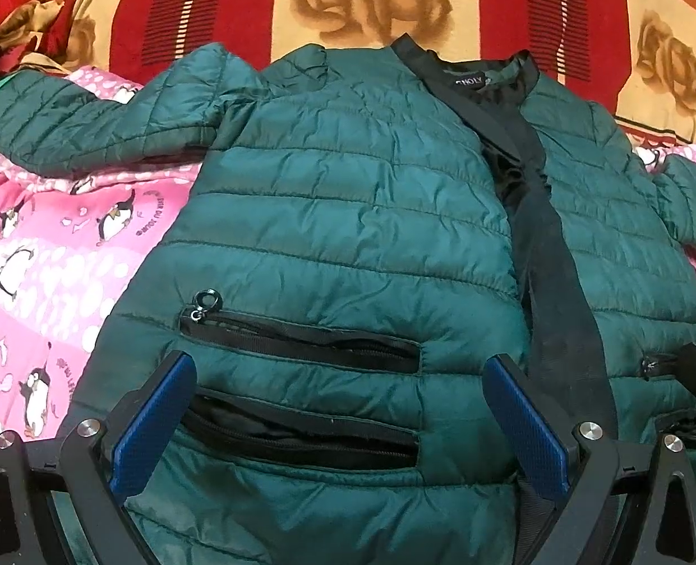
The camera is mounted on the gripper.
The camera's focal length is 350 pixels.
Q: Please report the distance between the lens and the surface at <585, 249>. Answer in a sentence.
A: The surface at <585, 249> lies at roughly 7.8 inches from the camera.
Q: How far apart, point to point, are the surface at <506, 534> and the surface at <475, 255>? Answer in a sentence.
A: The straight-line distance between the surface at <506, 534> and the surface at <475, 255> is 5.6 inches.
Q: the depth at the surface at <337, 411>? Answer in a sentence.
A: The surface at <337, 411> sits 5.2 inches from the camera.
Q: Checking: how far is the surface at <463, 285> from my camera right now? Answer in a sentence.
A: The surface at <463, 285> has a depth from the camera of 6.8 inches.
Q: How far from the camera would you say the surface at <545, 135> is? Answer in a sentence.
A: Looking through the camera, the surface at <545, 135> is about 12.1 inches away.
Q: Find the distance between the surface at <475, 255> and the camera. Answer in a sentence.
A: The range from the camera to the surface at <475, 255> is 7.3 inches.
Q: Depth estimate for the surface at <506, 534>, please. Answer in a sentence.
A: The distance between the lens and the surface at <506, 534> is 3.8 inches.
Q: Measure how far the surface at <337, 411> and the surface at <352, 494> are from each other. Answer in a sentence.
A: From the surface at <337, 411> to the surface at <352, 494> it is 1.4 inches.
